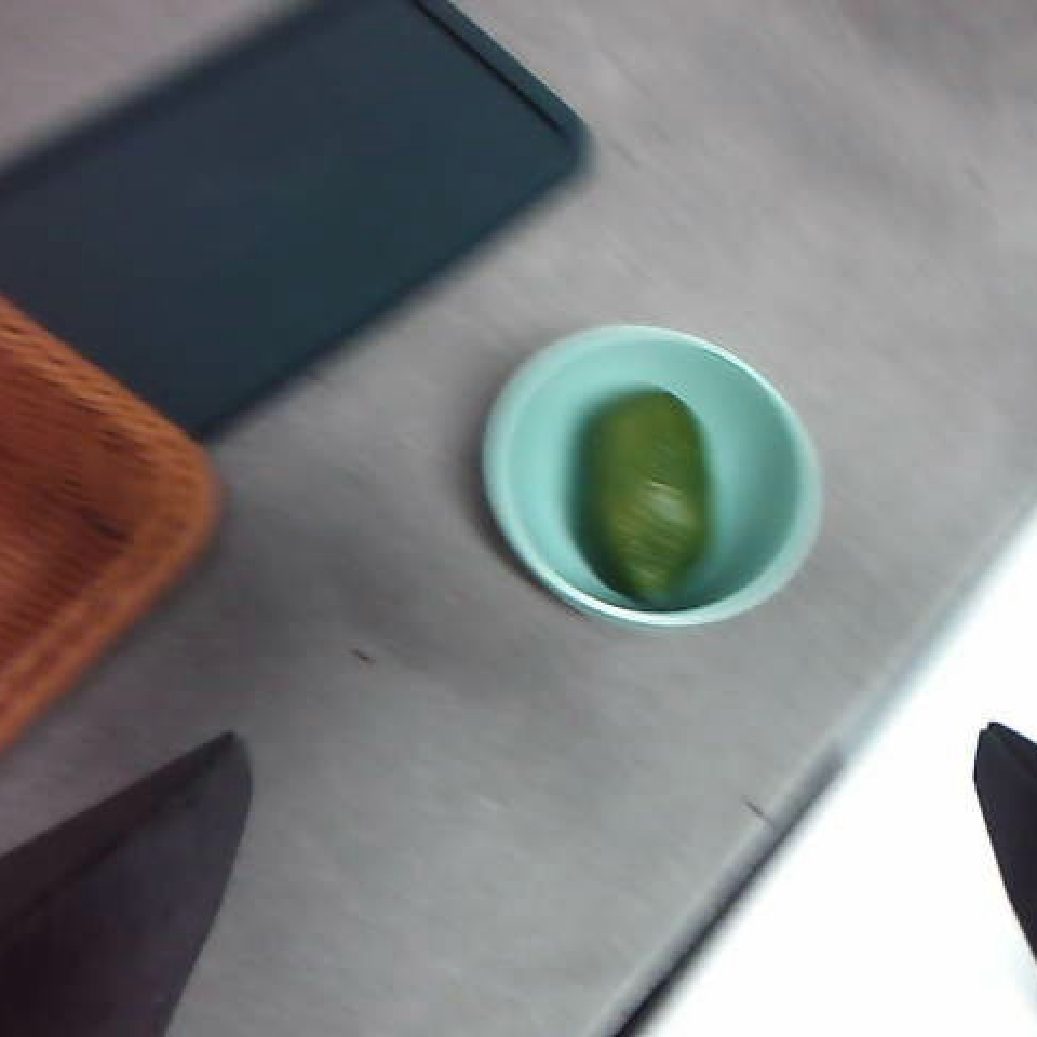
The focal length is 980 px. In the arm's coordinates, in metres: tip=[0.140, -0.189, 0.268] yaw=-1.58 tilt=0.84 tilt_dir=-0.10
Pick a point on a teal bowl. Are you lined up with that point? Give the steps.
Teal bowl: pixel (765, 485)
Going straight down, the gripper lands at: (549, 930)
Offset right in the image ≈ 0.080 m
Offset up in the image ≈ 0.160 m
Image right, in the arm's axes = (cos(yaw), sin(yaw)) = (cos(-1.58), sin(-1.58)) = (-0.009, -1.000)
Image up, in the arm's axes = (-sin(yaw), cos(yaw)) = (1.000, -0.009)
Move = offset right × image right + offset up × image up = 0.080 × (-0.009, -1.000) + 0.160 × (1.000, -0.009) = (0.159, -0.081) m
Target = tip + move = (0.140, -0.189) + (0.159, -0.081) = (0.299, -0.270) m
Length of the move = √(0.159² + (-0.081)²) = 0.178 m
Lined up (within 0.02 m)? 0.178 ≥ 0.02, so no
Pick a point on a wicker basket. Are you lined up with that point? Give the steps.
Wicker basket: pixel (65, 502)
Going straight down, the gripper lands at: (549, 930)
Offset right in the image ≈ -0.190 m
Offset up in the image ≈ 0.151 m
Image right, in the arm's axes = (cos(yaw), sin(yaw)) = (cos(-1.58), sin(-1.58)) = (-0.009, -1.000)
Image up, in the arm's axes = (-sin(yaw), cos(yaw)) = (1.000, -0.009)
Move = offset right × image right + offset up × image up = -0.190 × (-0.009, -1.000) + 0.151 × (1.000, -0.009) = (0.153, 0.189) m
Target = tip + move = (0.140, -0.189) + (0.153, 0.189) = (0.293, 0.000) m
Length of the move = √(0.153² + 0.189²) = 0.243 m
Lined up (within 0.02 m)? 0.243 ≥ 0.02, so no
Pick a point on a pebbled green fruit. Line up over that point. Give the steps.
Pebbled green fruit: pixel (647, 485)
Going straight down, the gripper lands at: (549, 930)
Offset right in the image ≈ 0.032 m
Offset up in the image ≈ 0.154 m
Image right, in the arm's axes = (cos(yaw), sin(yaw)) = (cos(-1.58), sin(-1.58)) = (-0.009, -1.000)
Image up, in the arm's axes = (-sin(yaw), cos(yaw)) = (1.000, -0.009)
Move = offset right × image right + offset up × image up = 0.032 × (-0.009, -1.000) + 0.154 × (1.000, -0.009) = (0.154, -0.033) m
Target = tip + move = (0.140, -0.189) + (0.154, -0.033) = (0.294, -0.222) m
Length of the move = √(0.154² + (-0.033)²) = 0.157 m
Lined up before the move (within 0.02 m)? 0.157 ≥ 0.02, so no
